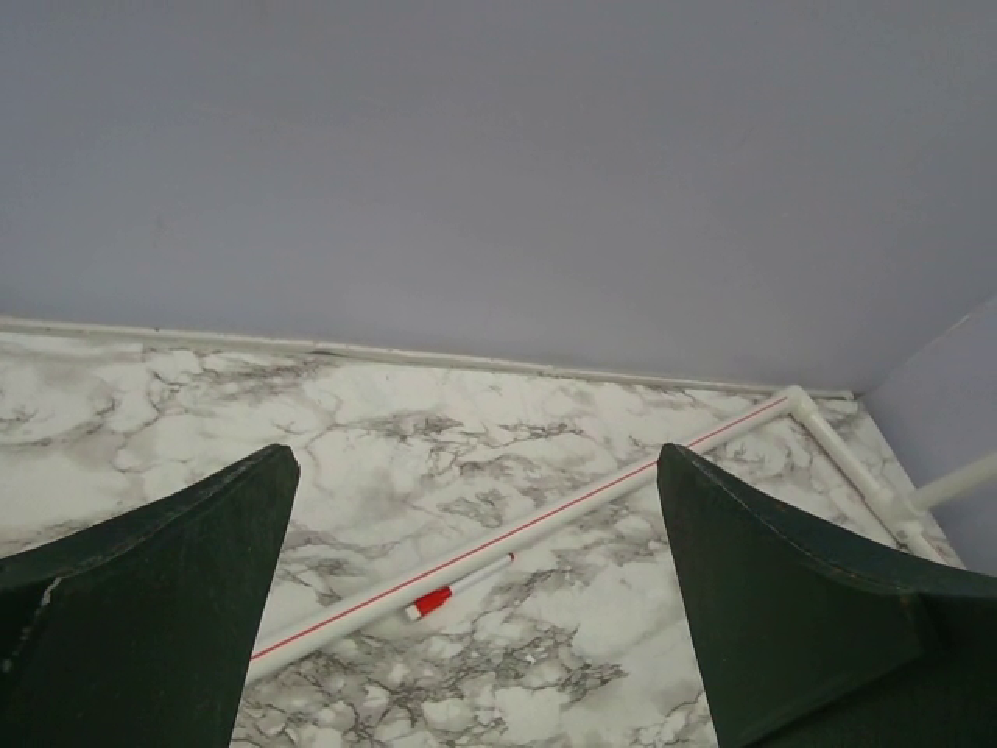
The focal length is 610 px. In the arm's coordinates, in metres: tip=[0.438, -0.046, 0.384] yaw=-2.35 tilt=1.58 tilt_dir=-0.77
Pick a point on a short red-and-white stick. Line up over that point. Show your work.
Short red-and-white stick: pixel (444, 592)
Where the gripper would land: (291, 740)
Offset right in the picture ≈ 0.099 m
Offset up in the picture ≈ 0.113 m
Picture right, in the arm's axes = (cos(yaw), sin(yaw)) = (cos(-2.35), sin(-2.35)) = (-0.703, -0.711)
Picture up, in the arm's axes = (-sin(yaw), cos(yaw)) = (0.711, -0.703)
Move = offset right × picture right + offset up × picture up = 0.099 × (-0.703, -0.711) + 0.113 × (0.711, -0.703) = (0.011, -0.150) m
Goal = tip + move = (0.438, -0.046) + (0.011, -0.150) = (0.449, -0.196) m
Distance to move = √(0.011² + (-0.150)²) = 0.150 m
Lined up before moving (within 0.02 m)? 0.150 ≥ 0.02, so no
